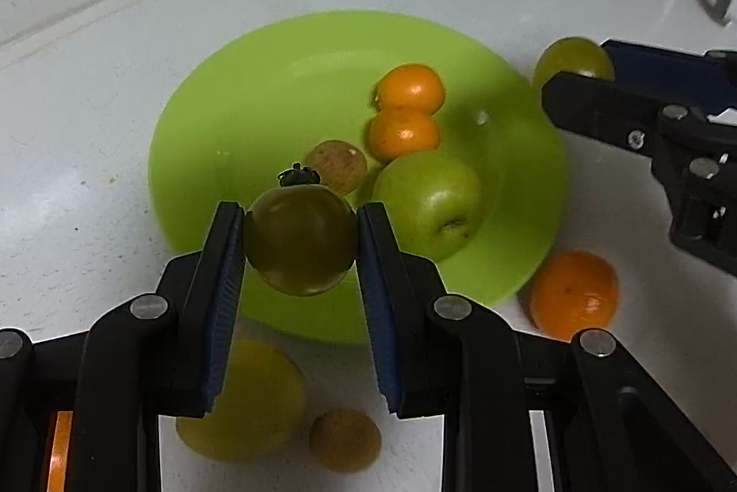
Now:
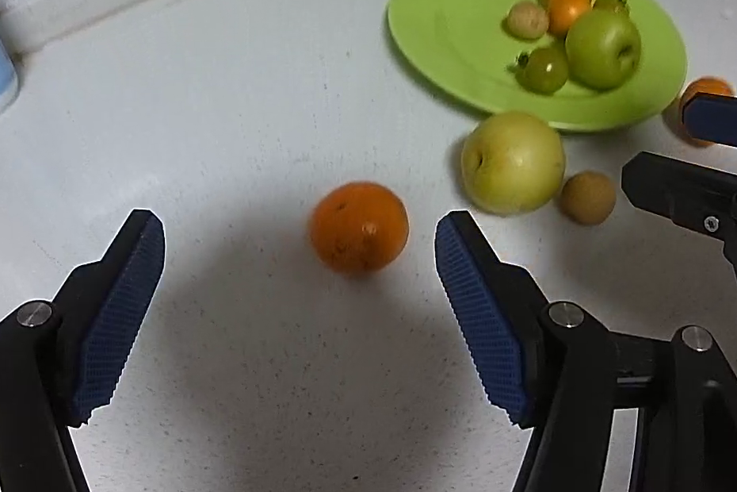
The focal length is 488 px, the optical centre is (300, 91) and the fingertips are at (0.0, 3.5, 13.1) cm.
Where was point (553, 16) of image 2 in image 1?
[380, 133]
